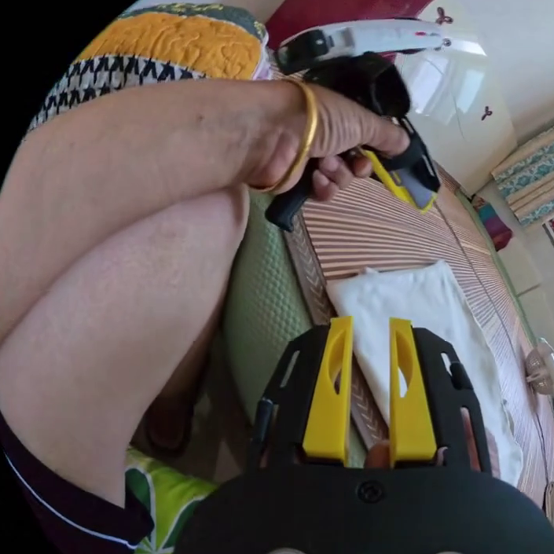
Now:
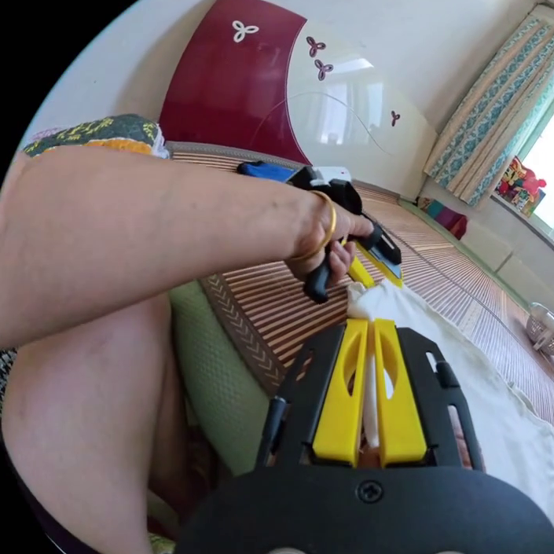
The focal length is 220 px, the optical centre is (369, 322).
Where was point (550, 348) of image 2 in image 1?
[539, 386]
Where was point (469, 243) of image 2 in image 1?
[504, 259]
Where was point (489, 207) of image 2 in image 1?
[537, 234]
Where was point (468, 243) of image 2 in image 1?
[504, 258]
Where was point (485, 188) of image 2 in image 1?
[541, 214]
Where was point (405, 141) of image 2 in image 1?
[486, 139]
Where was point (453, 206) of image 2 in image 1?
[505, 217]
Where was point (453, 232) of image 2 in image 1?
[495, 241]
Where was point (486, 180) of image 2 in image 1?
[545, 208]
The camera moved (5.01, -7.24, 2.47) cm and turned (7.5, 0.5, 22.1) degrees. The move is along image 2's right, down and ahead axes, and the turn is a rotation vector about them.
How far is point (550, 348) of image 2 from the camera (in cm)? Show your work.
In image 1: (539, 386)
Lens distortion: too large to triangulate
Depth ≈ 115.4 cm
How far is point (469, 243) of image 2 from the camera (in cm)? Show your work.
In image 1: (504, 259)
Lens distortion: too large to triangulate
Depth ≈ 237.2 cm
